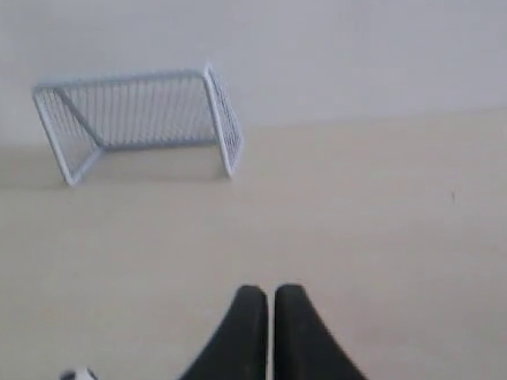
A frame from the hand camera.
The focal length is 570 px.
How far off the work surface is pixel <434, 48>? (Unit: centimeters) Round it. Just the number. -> 9
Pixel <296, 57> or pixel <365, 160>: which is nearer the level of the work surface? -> pixel <365, 160>
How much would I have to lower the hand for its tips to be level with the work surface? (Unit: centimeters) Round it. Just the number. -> 23
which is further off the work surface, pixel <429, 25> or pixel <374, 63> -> pixel <429, 25>
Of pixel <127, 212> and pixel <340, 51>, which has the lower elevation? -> pixel <127, 212>
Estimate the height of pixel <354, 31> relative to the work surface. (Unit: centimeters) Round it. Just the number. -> 12
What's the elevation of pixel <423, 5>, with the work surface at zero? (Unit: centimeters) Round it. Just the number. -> 14
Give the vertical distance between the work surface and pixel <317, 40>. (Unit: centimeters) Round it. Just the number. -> 12
